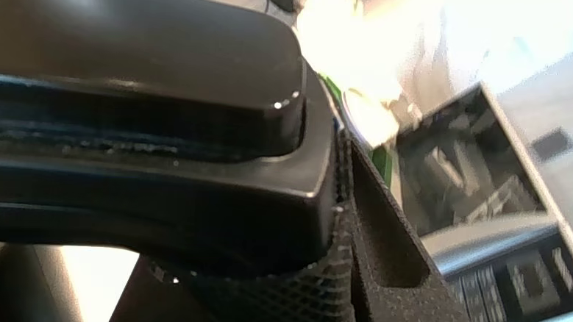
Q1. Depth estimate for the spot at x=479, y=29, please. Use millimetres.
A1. 1278 mm

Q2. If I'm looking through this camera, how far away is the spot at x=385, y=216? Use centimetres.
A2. 8.7 cm

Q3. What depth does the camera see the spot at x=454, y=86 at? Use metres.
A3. 1.353 m

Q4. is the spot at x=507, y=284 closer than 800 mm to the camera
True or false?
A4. true

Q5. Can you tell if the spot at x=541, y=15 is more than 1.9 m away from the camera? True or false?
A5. false

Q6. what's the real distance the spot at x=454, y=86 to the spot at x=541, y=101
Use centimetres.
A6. 22.2 cm

